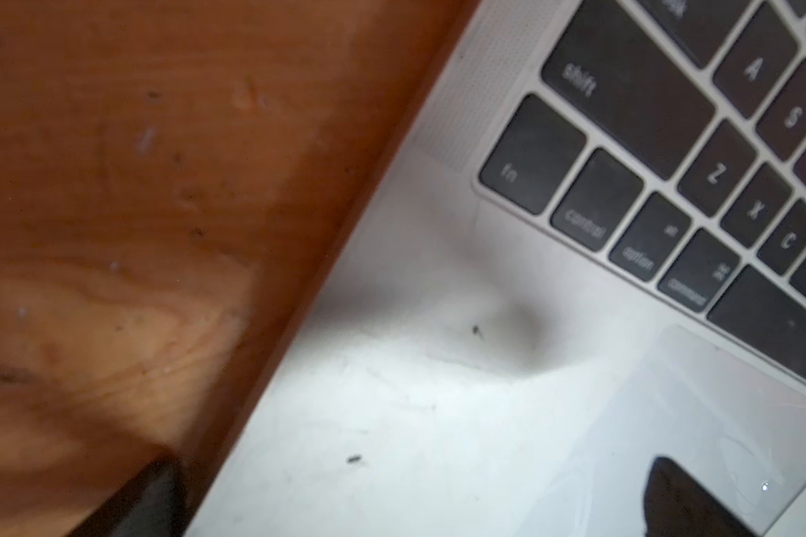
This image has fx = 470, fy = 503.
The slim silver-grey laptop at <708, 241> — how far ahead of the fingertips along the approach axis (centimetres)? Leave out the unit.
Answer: 3.1
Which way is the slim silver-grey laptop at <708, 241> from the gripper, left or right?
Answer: right
